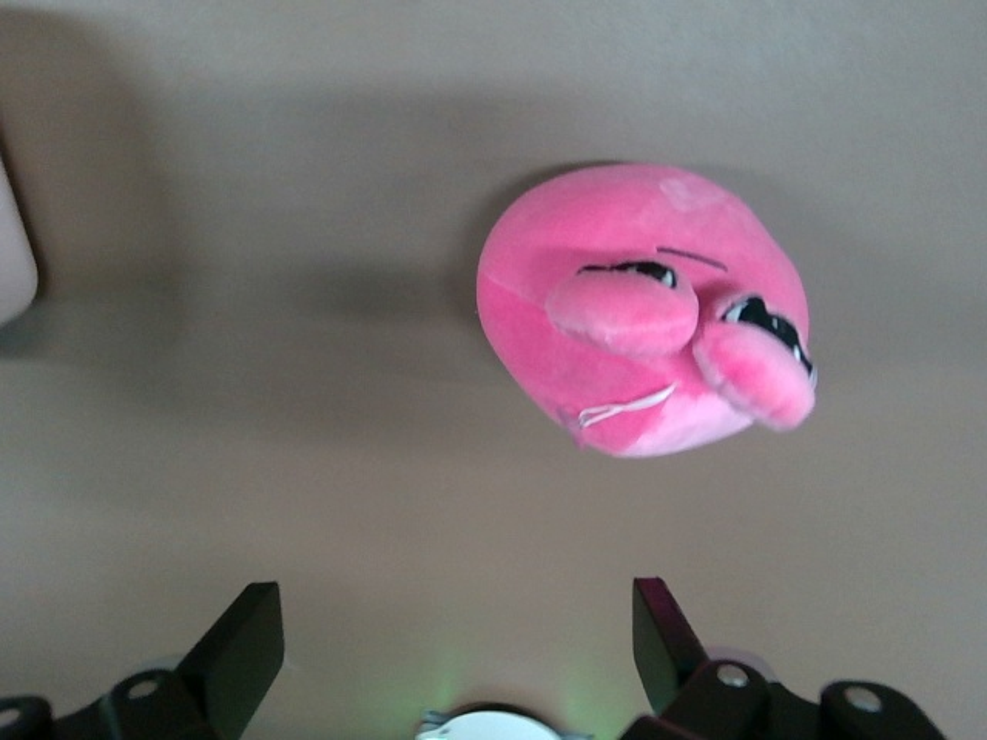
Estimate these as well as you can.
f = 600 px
I'm trying to aim at the plush — tell me the sideways and up/down shift. In m, please. Right: 0.065 m; up: 0.077 m
